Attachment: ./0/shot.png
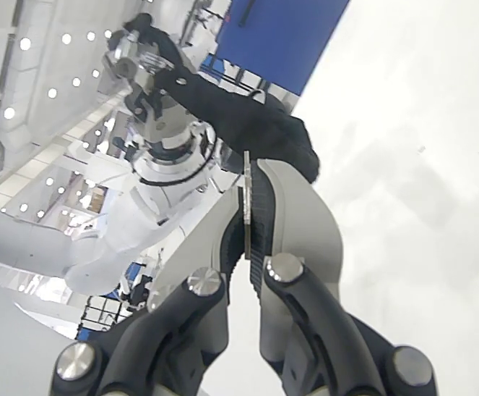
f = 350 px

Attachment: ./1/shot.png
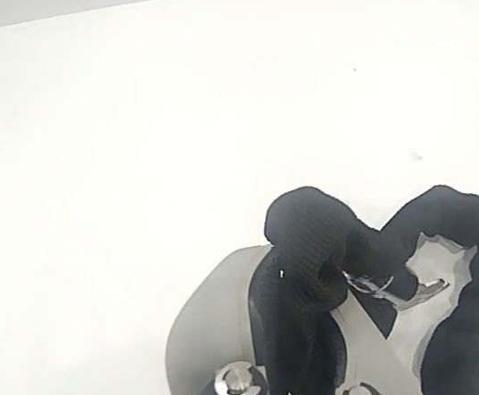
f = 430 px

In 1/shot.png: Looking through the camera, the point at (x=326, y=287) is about 11.0 cm away.
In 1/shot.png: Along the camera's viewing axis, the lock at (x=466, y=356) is 17.7 cm out.
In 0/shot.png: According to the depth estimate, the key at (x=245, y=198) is 11.7 cm from the camera.
